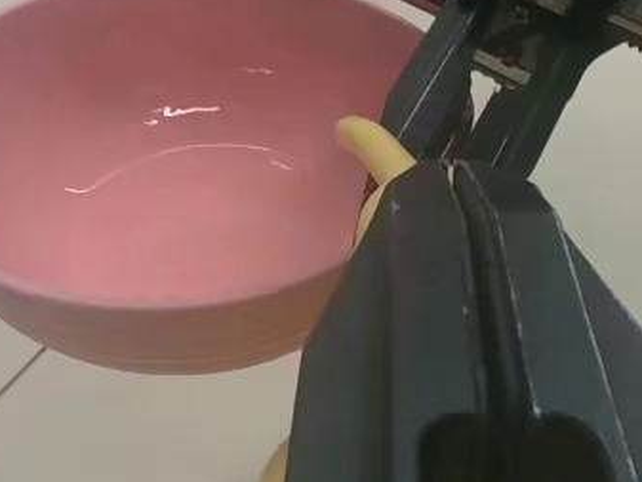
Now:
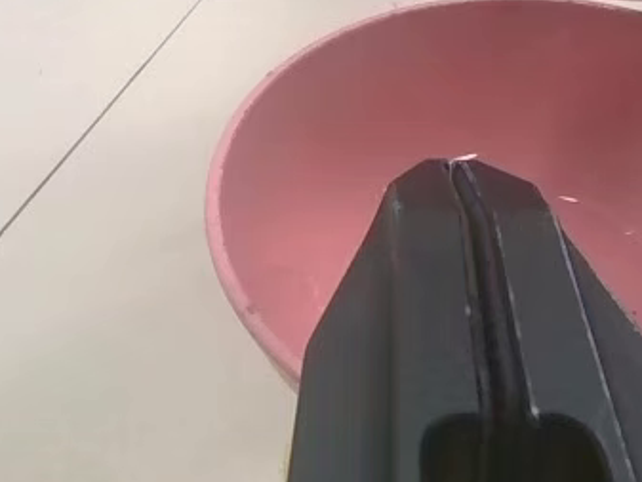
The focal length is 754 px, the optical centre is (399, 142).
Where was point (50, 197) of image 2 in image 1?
hidden
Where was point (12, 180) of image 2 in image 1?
hidden
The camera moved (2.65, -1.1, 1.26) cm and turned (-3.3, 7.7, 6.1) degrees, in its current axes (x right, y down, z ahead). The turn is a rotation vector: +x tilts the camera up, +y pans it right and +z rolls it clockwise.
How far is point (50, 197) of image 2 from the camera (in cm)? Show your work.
Same point in image 1: hidden, so can't triangulate
Depth ≈ 41.3 cm
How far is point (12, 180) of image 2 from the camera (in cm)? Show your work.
Same point in image 1: hidden, so can't triangulate
Depth ≈ 41.8 cm
